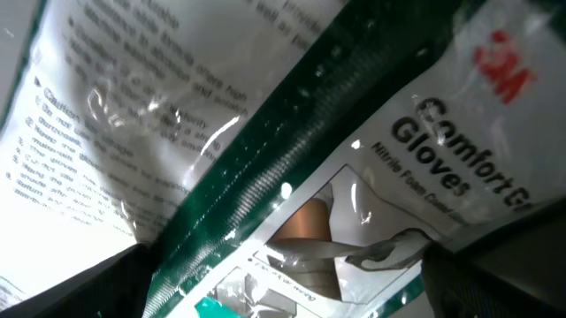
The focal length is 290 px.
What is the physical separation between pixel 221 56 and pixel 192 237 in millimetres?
58

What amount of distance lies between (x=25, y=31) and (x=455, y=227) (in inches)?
5.11

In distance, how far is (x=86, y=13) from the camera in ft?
0.218

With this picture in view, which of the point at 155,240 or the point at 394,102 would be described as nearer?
the point at 394,102

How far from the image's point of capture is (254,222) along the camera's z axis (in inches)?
3.49

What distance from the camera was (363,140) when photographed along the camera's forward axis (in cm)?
7.7

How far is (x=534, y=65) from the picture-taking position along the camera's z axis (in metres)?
0.068

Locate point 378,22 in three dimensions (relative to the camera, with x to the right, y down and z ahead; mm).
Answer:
(21, -31, 64)

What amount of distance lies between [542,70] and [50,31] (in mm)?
119

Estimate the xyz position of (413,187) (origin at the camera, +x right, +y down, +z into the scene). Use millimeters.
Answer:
(37, 8, 82)

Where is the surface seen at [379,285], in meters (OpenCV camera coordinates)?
(0.035, 0.046, 0.104)

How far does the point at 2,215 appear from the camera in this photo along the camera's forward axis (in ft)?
0.322

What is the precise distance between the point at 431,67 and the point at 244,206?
62 mm

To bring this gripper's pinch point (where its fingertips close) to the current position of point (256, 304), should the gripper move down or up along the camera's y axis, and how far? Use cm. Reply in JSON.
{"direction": "down", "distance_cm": 1.9}

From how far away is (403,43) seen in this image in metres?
0.066

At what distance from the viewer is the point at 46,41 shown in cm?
7.0

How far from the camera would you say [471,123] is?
0.073 meters

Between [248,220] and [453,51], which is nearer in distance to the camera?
[453,51]

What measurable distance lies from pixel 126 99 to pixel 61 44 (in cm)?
1.9

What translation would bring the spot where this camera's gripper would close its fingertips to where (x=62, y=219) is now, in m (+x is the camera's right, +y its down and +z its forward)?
(-0.075, -0.013, 0.002)

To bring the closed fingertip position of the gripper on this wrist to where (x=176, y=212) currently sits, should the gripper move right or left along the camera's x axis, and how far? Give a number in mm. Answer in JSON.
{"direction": "left", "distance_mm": 34}

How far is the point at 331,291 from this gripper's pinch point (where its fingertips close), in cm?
2.5

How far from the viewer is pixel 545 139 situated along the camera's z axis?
0.075 m

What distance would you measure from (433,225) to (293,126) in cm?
5.5

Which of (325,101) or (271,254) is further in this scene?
(271,254)
